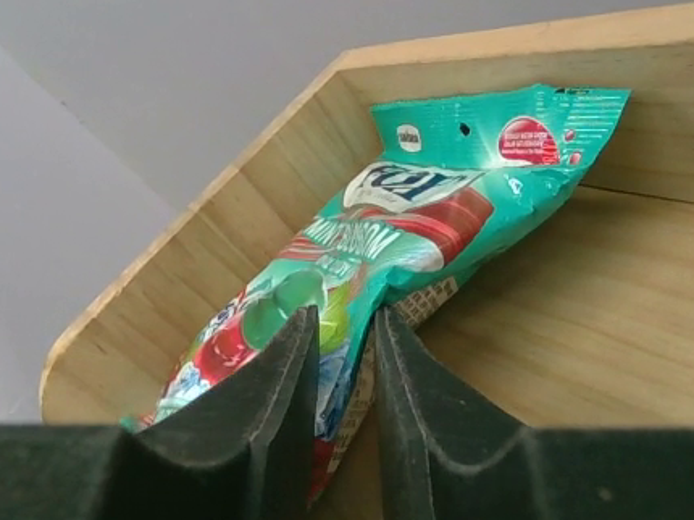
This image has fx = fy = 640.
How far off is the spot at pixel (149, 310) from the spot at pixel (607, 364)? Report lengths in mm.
167
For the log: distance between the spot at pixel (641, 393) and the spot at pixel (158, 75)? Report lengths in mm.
537
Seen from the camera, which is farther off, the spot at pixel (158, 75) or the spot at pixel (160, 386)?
spot at pixel (158, 75)
